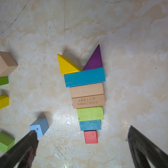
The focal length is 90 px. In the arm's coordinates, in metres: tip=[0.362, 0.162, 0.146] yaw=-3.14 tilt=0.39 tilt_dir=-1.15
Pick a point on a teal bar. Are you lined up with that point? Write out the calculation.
Teal bar: at (85, 77)
Going straight down, the gripper lands at: (92, 99)
Offset right in the image ≈ -0.017 m
Offset up in the image ≈ 0.047 m
Image right, in the arm's axes = (cos(yaw), sin(yaw)) = (cos(-3.14), sin(-3.14)) = (-1.000, -0.002)
Image up, in the arm's axes = (-sin(yaw), cos(yaw)) = (0.002, -1.000)
Move = offset right × image right + offset up × image up = -0.017 × (-1.000, -0.002) + 0.047 × (0.002, -1.000) = (0.017, -0.047) m
Target = tip + move = (0.362, 0.162) + (0.017, -0.047) = (0.379, 0.115) m
Distance to move = √(0.017² + (-0.047)²) = 0.050 m
Lined up (within 0.02 m)? 0.050 ≥ 0.02, so no
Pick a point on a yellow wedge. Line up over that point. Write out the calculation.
Yellow wedge: at (67, 65)
Going straight down, the gripper lands at: (92, 99)
Offset right in the image ≈ -0.053 m
Offset up in the image ≈ 0.070 m
Image right, in the arm's axes = (cos(yaw), sin(yaw)) = (cos(-3.14), sin(-3.14)) = (-1.000, -0.002)
Image up, in the arm's axes = (-sin(yaw), cos(yaw)) = (0.002, -1.000)
Move = offset right × image right + offset up × image up = -0.053 × (-1.000, -0.002) + 0.070 × (0.002, -1.000) = (0.053, -0.070) m
Target = tip + move = (0.362, 0.162) + (0.053, -0.070) = (0.415, 0.092) m
Distance to move = √(0.053² + (-0.070)²) = 0.088 m
Already lined up (within 0.02 m)? 0.088 ≥ 0.02, so no
